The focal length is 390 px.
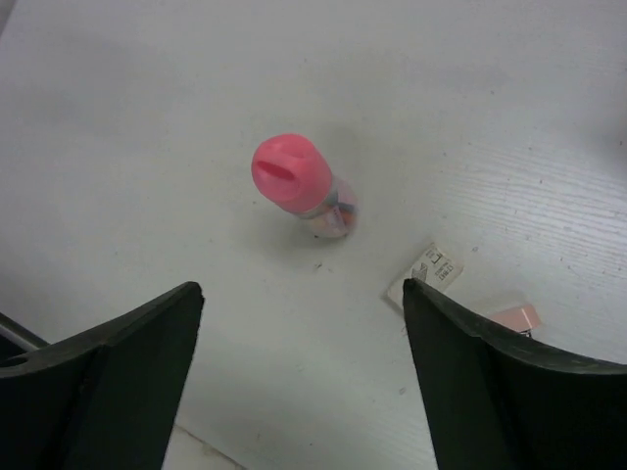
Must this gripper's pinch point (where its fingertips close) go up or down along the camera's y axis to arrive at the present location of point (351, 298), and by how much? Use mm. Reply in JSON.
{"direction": "down", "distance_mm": 31}

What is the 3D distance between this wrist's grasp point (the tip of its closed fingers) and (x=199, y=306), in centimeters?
4.0

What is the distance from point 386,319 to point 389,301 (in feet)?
0.049

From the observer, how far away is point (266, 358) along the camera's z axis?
0.335 m

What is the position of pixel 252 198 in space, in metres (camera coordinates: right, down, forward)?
(-0.059, -0.037, 0.365)

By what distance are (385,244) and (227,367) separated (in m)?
0.177

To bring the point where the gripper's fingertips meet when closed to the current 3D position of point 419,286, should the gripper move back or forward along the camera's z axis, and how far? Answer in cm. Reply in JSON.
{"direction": "back", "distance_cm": 1.8}

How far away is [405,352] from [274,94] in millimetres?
266

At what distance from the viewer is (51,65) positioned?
18.95 inches

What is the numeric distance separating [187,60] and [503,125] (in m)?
0.326

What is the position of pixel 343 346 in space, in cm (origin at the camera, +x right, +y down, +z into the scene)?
(2.3, 8.9, 31.8)

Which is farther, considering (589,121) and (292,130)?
(292,130)

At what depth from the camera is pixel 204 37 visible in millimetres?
416

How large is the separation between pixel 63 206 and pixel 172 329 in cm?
40.2

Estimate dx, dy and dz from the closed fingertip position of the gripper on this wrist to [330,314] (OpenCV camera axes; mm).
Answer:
(18, 45, 176)

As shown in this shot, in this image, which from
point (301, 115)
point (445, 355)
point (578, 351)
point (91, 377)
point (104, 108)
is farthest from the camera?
point (104, 108)

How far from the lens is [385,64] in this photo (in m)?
0.349

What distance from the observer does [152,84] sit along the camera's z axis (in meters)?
0.426

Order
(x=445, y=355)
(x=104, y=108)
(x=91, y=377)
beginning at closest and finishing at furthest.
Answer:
(x=91, y=377) < (x=445, y=355) < (x=104, y=108)

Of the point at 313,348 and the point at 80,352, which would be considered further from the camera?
the point at 313,348

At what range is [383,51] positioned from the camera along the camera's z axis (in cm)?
35.1

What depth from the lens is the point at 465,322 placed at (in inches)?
3.82

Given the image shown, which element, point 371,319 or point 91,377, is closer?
point 91,377

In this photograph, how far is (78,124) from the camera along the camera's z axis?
45.0 centimetres

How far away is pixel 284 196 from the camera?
0.225 metres

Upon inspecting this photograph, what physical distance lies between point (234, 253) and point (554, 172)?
0.899ft

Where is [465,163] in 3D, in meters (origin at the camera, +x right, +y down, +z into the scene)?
(0.122, -0.061, 0.314)
